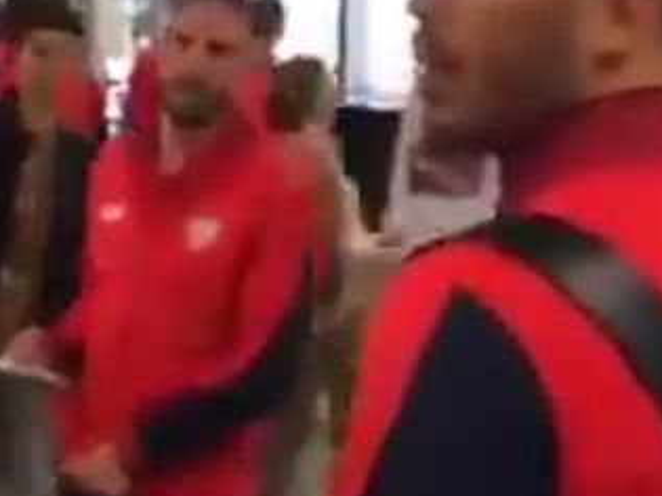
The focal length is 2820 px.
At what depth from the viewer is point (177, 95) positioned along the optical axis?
411cm

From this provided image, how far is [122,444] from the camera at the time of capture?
13.0 feet

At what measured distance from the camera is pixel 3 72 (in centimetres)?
789

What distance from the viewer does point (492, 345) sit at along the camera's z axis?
5.41 feet

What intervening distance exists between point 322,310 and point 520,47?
15.1ft

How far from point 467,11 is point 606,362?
24 cm

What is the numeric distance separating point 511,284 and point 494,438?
3.8 inches

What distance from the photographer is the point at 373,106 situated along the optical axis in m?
14.4

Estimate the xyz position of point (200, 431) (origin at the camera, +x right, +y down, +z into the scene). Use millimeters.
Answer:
(-180, 255, 3907)

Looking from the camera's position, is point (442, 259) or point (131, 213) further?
point (131, 213)

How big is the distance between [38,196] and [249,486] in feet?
7.40

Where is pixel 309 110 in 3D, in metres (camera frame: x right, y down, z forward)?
(-0.06, -0.36, 7.47)

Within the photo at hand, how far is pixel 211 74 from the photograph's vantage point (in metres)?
4.11

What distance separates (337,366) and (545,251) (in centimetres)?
616

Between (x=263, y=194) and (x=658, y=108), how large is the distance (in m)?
2.26

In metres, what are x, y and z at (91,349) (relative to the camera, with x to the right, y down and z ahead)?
(-0.35, 0.15, 4.14)

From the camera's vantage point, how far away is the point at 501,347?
5.41ft

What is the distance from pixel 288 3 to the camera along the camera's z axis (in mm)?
14693

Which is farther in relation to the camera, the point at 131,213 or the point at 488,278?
the point at 131,213

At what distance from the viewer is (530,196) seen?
5.84ft
